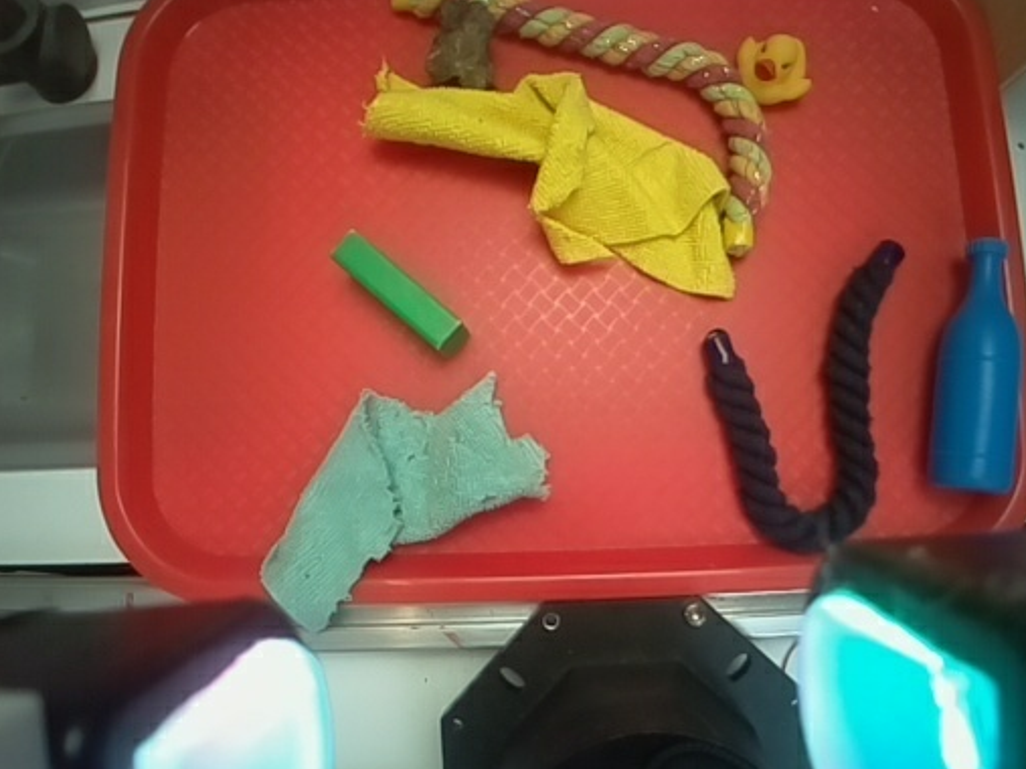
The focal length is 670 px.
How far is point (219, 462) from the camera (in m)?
0.288
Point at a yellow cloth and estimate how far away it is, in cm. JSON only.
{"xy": [581, 164], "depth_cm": 26.8}
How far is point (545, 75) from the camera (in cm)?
28.3
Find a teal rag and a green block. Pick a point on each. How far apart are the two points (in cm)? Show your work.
Teal rag: at (411, 490), depth ≈ 27.8 cm
Green block: at (399, 294), depth ≈ 27.8 cm
Offset in the image plane ≈ 8.2 cm
Depth offset = 27.8 - 27.8 = 0.0 cm
Straight-line distance = √(offset in the image plane² + depth offset²) = √(8.2² + 0.0²) = 8.2 cm
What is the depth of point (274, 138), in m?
0.298
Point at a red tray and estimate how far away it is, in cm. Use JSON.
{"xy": [179, 156], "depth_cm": 29.7}
